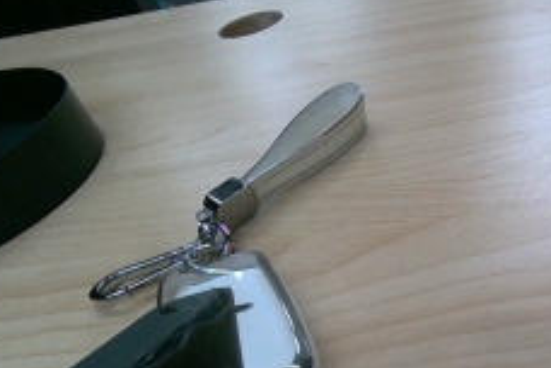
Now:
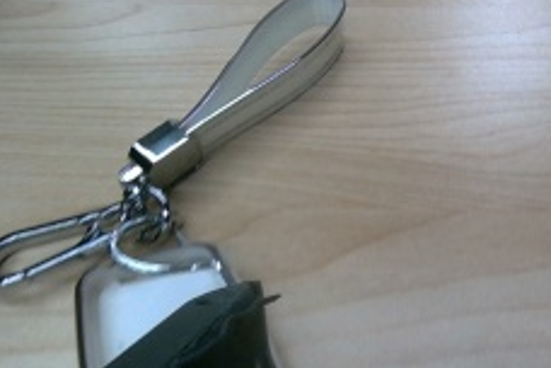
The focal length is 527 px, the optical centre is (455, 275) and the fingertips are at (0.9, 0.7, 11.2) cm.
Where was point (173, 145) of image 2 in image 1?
[235, 193]
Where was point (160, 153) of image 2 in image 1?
[225, 199]
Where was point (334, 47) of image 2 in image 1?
[357, 125]
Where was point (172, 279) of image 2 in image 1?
[228, 275]
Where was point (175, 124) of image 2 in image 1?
[237, 180]
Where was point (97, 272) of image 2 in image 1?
[175, 276]
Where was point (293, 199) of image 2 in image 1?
[325, 226]
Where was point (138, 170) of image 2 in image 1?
[209, 213]
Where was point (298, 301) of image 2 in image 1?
[323, 289]
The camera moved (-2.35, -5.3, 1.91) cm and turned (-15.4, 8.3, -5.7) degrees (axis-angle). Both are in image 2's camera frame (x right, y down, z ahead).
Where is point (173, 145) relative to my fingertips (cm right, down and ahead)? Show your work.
Same point in image 1: (235, 193)
Lens distortion: small
Without the rotation = (235, 193) rotated by (15.4, -8.3, 5.7) degrees = (131, -6)
Disparity in y = -6 - 145 = -151 px
Pixels from centre = -6 - 275 = -281 px
Depth = (focal length * move down - pixels from centre * move ahead) / disparity = (527 * (-5.3) - (-281) * 1.91) / (-151) = (-2793.1 - (-536.71)) / (-151) = -2256.39 / (-151) = 14.9 cm
Right of the camera = (x - centre x) * depth / focal length = (173 - 455) * 14.9 / 527 = -8.0 cm
Down from the camera = (y - centre y) * depth / focal length = (145 - 275) * 14.9 / 527 = -3.7 cm
Offset = (right, down, depth) - fingertips = (-8.0, -3.7, 14.9) - (0.9, 0.7, 11.2) = (-8.9, -4.4, 3.7) cm
Would closing now pinch that exact spot? no
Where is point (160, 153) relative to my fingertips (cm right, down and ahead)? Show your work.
Same point in image 1: (225, 199)
Lens distortion: small
Without the rotation = (225, 199) rotated by (15.4, -8.3, 5.7) degrees = (118, -1)
Disparity in y = -1 - 153 = -154 px
Pixels from centre = -1 - 275 = -276 px
Depth = (focal length * move down - pixels from centre * move ahead) / disparity = (527 * (-5.3) - (-276) * 1.91) / (-154) = (-2793.1 - (-527.16)) / (-154) = -2265.94 / (-154) = 14.7 cm
Right of the camera = (x - centre x) * depth / focal length = (160 - 455) * 14.7 / 527 = -8.2 cm
Down from the camera = (y - centre y) * depth / focal length = (153 - 275) * 14.7 / 527 = -3.4 cm
Offset = (right, down, depth) - fingertips = (-8.2, -3.4, 14.7) - (0.9, 0.7, 11.2) = (-9.1, -4.1, 3.5) cm
Would closing now pinch that exact spot? no
